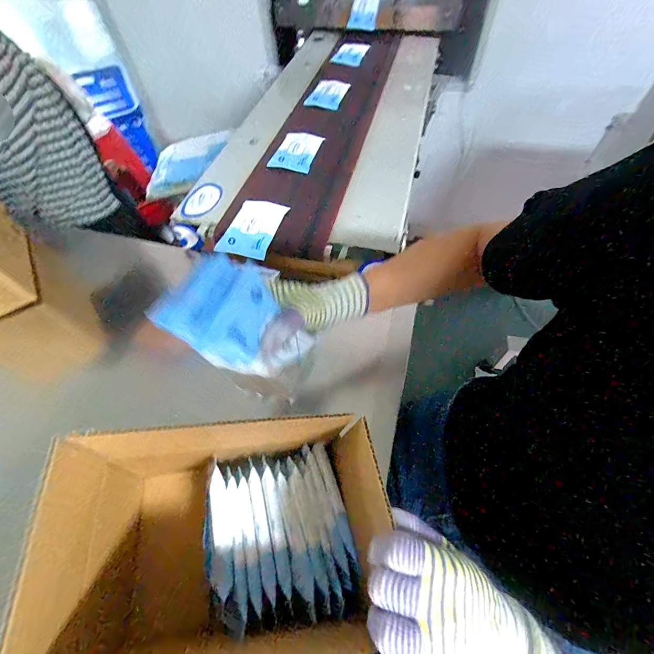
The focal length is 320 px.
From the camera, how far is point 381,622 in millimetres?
199

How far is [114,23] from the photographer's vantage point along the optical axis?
5.232 feet

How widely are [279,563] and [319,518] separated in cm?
5.2

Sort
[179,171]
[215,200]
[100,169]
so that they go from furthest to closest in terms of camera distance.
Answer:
1. [179,171]
2. [100,169]
3. [215,200]

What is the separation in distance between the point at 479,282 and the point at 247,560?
361 mm

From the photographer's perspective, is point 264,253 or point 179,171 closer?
point 264,253

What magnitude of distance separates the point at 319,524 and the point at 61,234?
95.3cm

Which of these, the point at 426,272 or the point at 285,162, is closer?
the point at 426,272

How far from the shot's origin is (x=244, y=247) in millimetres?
543

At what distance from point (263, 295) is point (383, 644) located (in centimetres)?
27.1

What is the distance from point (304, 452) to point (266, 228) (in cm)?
37.3

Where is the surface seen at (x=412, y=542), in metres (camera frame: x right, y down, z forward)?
(0.058, 0.147, 0.220)

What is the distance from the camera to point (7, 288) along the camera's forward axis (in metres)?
0.583

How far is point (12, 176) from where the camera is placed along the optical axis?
73.8 centimetres

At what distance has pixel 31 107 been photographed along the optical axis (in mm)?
726

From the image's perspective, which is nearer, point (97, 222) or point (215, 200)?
point (215, 200)

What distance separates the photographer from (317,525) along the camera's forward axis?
32.0 cm

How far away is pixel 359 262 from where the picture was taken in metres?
0.561

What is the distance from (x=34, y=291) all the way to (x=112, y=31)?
6.354 ft

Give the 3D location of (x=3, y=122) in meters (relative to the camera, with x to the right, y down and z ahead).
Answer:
(-0.694, -0.440, 0.696)

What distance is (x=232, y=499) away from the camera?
0.321 meters

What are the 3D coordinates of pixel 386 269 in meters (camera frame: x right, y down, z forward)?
(0.076, -0.074, 0.414)

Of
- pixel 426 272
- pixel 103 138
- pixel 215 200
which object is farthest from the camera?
pixel 103 138
